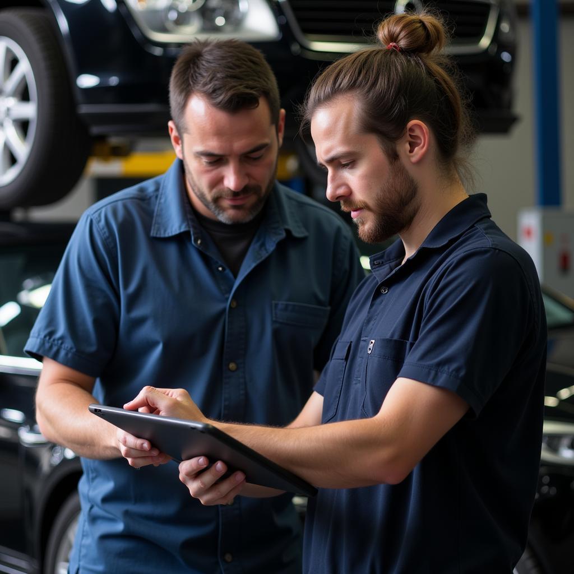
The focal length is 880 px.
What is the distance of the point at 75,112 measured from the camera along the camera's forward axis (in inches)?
137

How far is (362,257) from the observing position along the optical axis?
9.63 ft

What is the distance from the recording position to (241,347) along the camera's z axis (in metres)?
1.74

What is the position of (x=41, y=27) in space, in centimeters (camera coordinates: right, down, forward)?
(-97, -103, 348)

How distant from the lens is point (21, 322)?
2822 millimetres

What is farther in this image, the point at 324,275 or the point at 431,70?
the point at 324,275

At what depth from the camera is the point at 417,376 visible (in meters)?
1.17

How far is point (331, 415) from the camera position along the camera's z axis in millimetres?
1406

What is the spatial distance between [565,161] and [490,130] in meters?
7.56

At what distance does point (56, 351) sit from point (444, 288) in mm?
830

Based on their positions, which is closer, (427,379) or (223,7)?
(427,379)

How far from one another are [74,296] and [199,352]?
267 mm

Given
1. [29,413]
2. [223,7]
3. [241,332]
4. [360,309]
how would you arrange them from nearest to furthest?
[360,309], [241,332], [29,413], [223,7]

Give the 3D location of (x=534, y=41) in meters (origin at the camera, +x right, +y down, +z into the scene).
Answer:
(1.65, -1.64, 5.87)

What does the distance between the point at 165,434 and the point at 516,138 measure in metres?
10.1

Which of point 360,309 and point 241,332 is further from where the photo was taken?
point 241,332

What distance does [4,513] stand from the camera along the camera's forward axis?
2688 mm

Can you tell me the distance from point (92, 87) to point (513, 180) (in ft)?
27.2

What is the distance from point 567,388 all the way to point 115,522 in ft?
4.58

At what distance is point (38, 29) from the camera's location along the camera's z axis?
3.46m

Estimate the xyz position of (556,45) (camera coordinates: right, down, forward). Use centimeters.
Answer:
(180, -162, 588)

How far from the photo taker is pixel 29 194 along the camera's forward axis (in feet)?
11.6

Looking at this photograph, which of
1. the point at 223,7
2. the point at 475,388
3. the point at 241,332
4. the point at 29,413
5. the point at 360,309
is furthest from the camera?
the point at 223,7
